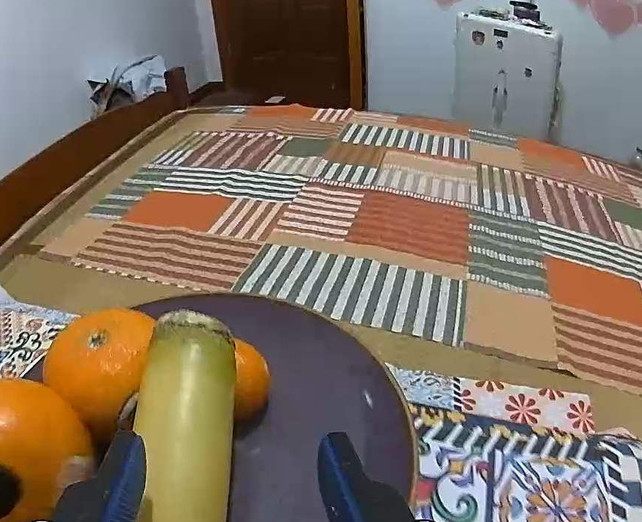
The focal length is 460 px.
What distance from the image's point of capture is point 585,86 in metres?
1.628

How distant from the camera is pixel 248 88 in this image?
270.2 centimetres

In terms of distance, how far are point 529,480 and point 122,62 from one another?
7.301 feet

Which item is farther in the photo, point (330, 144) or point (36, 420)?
point (330, 144)

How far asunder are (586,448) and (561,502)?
0.036 metres

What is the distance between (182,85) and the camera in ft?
4.130

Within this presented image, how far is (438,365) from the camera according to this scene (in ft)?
1.603

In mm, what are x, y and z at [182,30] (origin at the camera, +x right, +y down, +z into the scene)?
(-713, -1355, 2343)

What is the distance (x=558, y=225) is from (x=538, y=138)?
905 mm

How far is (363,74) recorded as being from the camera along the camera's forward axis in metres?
1.914

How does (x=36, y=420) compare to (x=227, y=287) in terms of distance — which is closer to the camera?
(x=36, y=420)

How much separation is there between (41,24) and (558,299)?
180.5cm

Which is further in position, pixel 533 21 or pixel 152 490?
pixel 533 21

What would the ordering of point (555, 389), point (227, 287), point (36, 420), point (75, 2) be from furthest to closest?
1. point (75, 2)
2. point (227, 287)
3. point (555, 389)
4. point (36, 420)

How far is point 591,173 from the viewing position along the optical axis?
0.967 metres

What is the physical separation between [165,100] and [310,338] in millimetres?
1172

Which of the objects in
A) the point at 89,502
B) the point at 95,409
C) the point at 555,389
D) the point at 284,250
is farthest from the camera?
the point at 284,250

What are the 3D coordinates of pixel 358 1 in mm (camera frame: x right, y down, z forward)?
(206, -1083, 1711)

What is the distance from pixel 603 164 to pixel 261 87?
6.947 feet

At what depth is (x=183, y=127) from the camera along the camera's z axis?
113.9 centimetres

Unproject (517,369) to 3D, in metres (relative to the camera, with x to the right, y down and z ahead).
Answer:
(0.229, 0.113, 0.485)

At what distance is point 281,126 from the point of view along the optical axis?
1103 millimetres

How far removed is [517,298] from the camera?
1.918 ft
